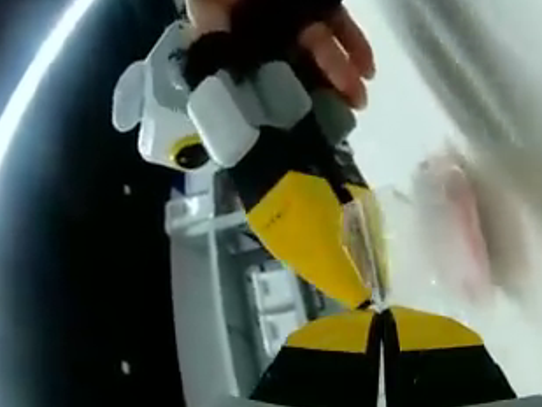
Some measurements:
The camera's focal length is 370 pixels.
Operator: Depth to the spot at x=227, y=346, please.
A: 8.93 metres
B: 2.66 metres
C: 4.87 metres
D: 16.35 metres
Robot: B: 2.66 metres
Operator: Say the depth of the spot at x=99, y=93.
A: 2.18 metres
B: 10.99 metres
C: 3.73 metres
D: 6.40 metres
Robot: C: 3.73 metres
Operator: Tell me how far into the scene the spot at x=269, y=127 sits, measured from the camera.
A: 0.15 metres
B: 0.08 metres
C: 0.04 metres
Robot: A: 0.15 metres
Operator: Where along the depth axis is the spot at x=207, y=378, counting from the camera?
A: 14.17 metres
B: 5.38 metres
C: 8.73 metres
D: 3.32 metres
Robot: D: 3.32 metres
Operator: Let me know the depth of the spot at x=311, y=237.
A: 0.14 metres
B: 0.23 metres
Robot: A: 0.14 metres
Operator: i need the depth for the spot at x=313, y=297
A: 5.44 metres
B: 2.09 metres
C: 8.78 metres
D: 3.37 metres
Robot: D: 3.37 metres
